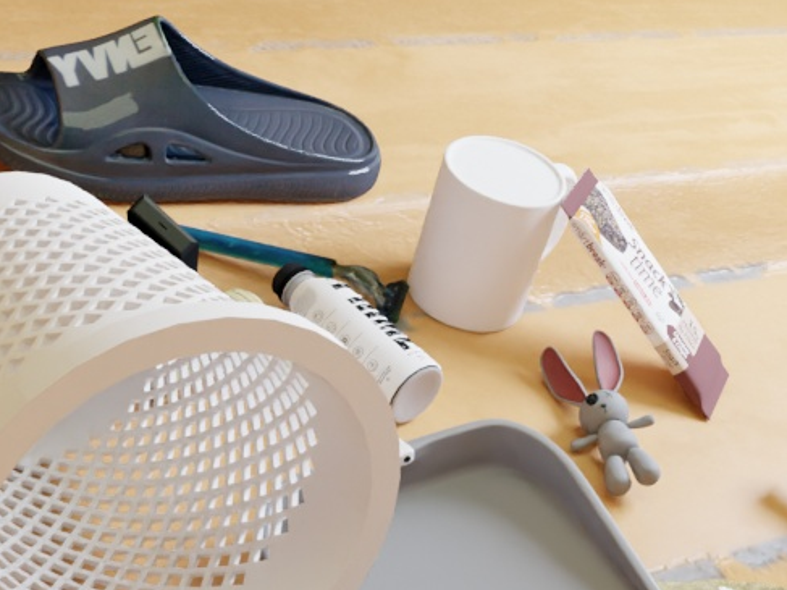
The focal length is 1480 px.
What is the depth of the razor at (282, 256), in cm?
87.6
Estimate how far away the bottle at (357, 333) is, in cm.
82.3
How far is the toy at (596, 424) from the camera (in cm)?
83.7
